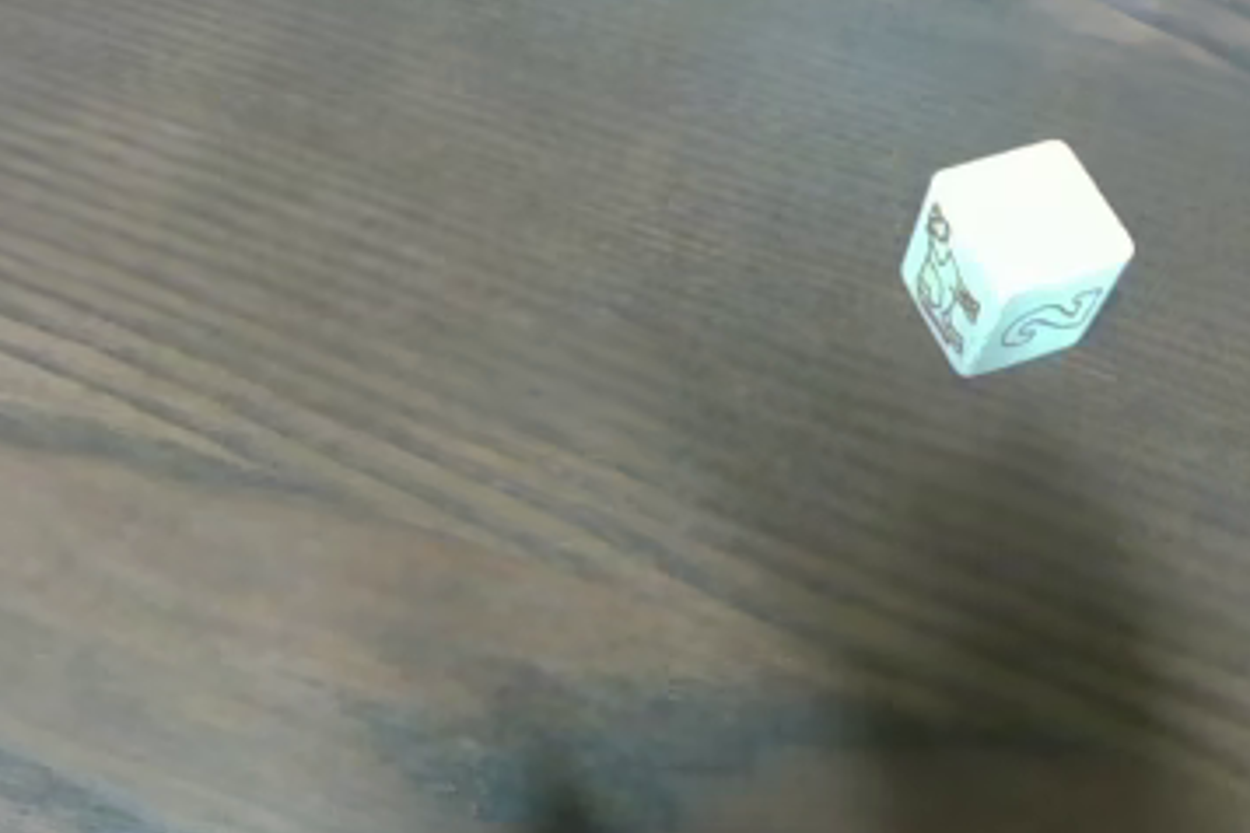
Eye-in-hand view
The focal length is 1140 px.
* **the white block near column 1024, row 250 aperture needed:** 39 millimeters
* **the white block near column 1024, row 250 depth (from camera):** 208 millimeters
